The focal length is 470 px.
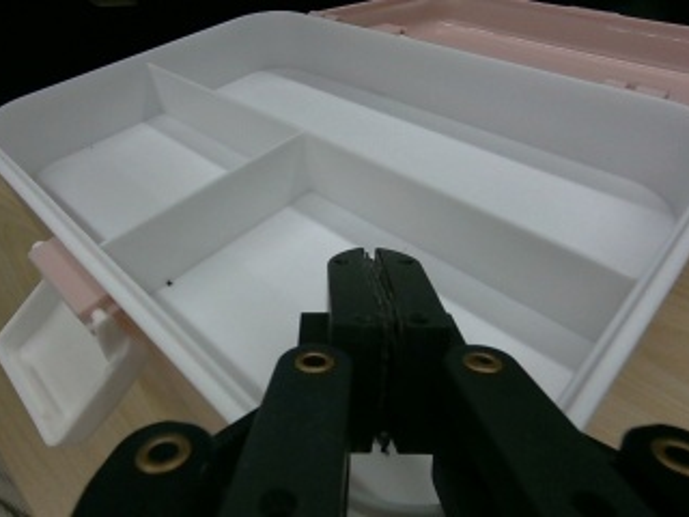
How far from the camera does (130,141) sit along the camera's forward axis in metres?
0.203

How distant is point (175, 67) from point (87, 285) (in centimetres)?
14.6

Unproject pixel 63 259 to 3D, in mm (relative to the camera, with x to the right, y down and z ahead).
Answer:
(-71, 0, 116)

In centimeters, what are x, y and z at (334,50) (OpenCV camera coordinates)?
(-0.5, -10.0, 22.5)

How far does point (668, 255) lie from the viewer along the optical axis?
10.3cm

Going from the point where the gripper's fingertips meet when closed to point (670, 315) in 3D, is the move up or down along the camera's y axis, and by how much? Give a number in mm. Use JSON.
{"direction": "down", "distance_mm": 24}

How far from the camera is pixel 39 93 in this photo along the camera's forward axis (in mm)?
180

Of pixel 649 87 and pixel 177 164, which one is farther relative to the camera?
pixel 649 87

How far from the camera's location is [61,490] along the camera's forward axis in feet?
0.647

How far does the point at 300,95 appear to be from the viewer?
0.224 metres

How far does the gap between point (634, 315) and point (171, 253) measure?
0.375ft

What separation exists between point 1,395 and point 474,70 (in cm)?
27.1

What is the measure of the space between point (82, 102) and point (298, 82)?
99 mm

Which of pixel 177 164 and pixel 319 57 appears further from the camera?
pixel 319 57

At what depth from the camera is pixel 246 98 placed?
0.226 metres

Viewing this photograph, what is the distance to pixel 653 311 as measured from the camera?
91 millimetres

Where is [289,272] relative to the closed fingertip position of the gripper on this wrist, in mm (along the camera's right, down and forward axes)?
(-21, -2, 24)

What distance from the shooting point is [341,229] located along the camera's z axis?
0.154 m

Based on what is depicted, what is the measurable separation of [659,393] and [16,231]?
1.330ft

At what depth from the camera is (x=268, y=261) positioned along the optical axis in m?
0.144

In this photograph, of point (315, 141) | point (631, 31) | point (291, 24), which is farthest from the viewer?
point (631, 31)

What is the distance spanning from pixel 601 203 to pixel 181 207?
0.437 ft

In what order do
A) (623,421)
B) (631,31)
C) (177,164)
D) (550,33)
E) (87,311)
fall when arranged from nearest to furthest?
(87,311)
(177,164)
(623,421)
(631,31)
(550,33)

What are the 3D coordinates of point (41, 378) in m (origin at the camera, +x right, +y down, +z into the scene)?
(-0.081, 0.032, 0.122)

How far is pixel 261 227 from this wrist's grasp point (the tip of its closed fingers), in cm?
5.6

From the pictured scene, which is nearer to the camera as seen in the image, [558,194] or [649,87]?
[558,194]

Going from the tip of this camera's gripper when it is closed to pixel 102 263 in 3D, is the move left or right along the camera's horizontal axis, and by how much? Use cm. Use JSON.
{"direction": "left", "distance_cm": 6.3}
